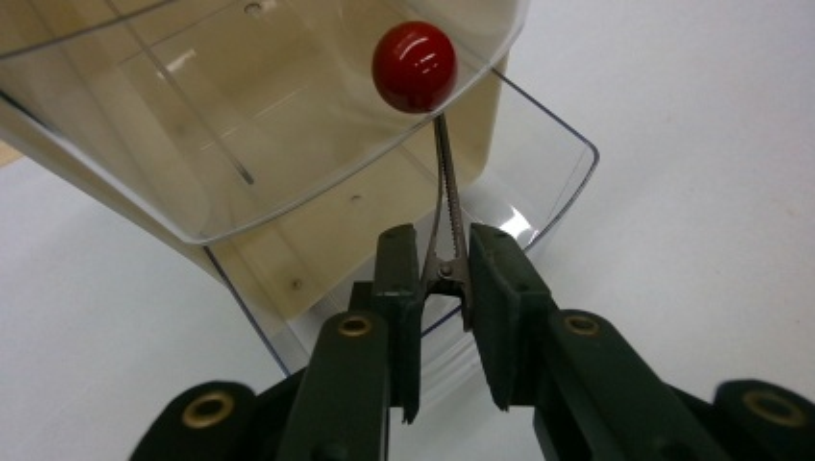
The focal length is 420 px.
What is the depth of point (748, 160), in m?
0.23
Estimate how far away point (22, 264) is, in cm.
22.6
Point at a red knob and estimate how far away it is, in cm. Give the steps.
Position in the image: (414, 66)
Endpoints: (372, 74), (457, 62)
Span in pixels = sqrt((457 - 372)^2 + (74 - 62)^2) = 86 px
Real span: about 1.7 cm
Depth = focal length * real span / span in pixels = 420 * 1.7 / 86 = 8.3 cm
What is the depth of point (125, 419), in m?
0.19
